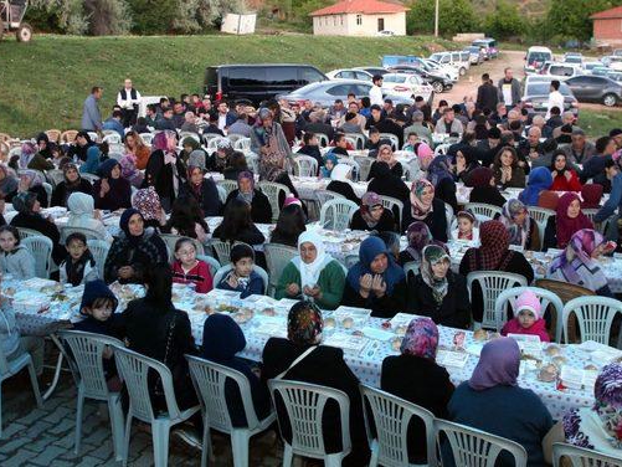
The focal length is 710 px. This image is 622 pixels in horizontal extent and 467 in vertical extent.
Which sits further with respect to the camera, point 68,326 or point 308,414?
point 68,326

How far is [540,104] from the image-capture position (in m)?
21.0

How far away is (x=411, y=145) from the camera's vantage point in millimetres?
12532

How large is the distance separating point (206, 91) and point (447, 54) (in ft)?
75.7

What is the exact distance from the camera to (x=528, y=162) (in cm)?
1094

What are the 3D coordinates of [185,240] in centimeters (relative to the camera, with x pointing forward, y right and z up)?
(625, -110, -6)

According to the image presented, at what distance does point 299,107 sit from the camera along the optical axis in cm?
1910

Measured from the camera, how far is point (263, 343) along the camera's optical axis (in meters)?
5.04

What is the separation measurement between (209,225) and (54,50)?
21.4 metres

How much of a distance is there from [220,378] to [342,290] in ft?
6.15

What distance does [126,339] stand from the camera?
501 centimetres

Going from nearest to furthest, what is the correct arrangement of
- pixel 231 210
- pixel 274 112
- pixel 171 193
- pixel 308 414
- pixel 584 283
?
pixel 308 414 < pixel 584 283 < pixel 231 210 < pixel 171 193 < pixel 274 112

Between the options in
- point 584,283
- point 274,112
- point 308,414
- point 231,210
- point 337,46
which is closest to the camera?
point 308,414

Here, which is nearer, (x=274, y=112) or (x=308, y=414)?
(x=308, y=414)

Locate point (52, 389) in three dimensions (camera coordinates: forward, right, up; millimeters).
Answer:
(5892, -2138, -1291)

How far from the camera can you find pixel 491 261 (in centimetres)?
607

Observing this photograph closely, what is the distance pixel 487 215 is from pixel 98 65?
2241 centimetres

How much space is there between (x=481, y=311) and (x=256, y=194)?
3.33 m

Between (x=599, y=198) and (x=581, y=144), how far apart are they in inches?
96.8

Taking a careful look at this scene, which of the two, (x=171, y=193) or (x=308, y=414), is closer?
(x=308, y=414)

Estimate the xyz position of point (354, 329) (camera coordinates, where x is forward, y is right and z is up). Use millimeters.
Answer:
(5179, 319, -706)

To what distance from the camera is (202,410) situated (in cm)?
483

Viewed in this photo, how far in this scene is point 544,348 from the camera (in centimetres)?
475
